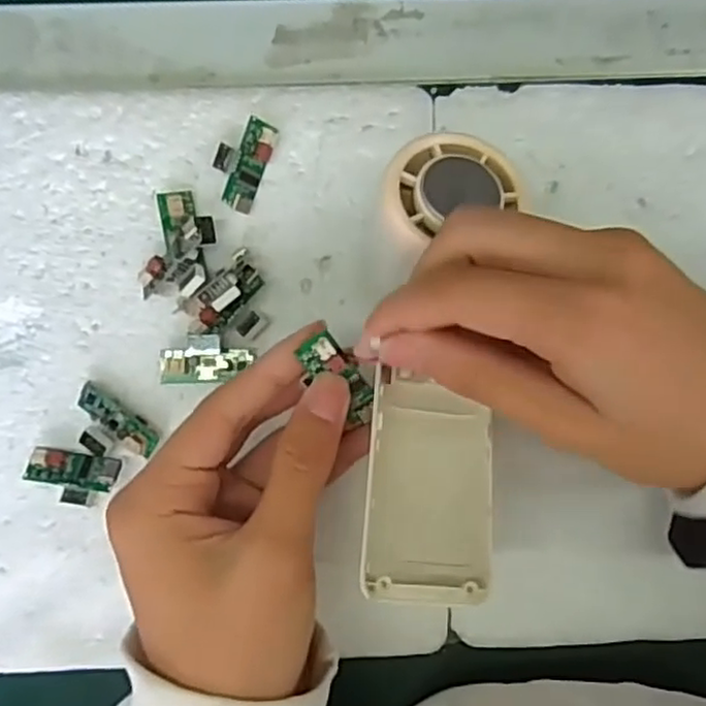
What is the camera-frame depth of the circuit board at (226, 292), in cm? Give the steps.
Opposite edges: (243, 247), (243, 337)
Actual span parallel to the image plane: about 3.8 cm
Span in the image = 337 - 247 = 90 px
Focal length: about 700 px
Distance from the camera = focal length * actual span / span in the image = 700 * 3.8 / 90 = 29.6 cm
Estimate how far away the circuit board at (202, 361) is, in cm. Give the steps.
Opposite edges: (159, 358), (256, 358)
Actual span parallel to the image plane: about 4.1 cm
Span in the image = 256 - 159 = 97 px
Distance from the camera = focal length * actual span / span in the image = 700 * 4.1 / 97 = 29.6 cm
